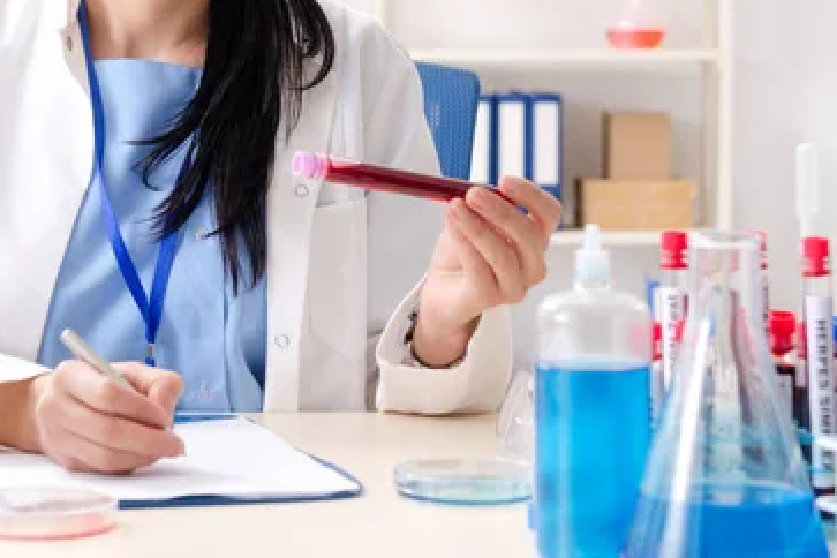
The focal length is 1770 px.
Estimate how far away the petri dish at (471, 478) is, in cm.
130.4
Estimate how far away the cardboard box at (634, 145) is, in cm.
389.1
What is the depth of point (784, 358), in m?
1.115
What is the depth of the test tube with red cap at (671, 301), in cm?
113.1
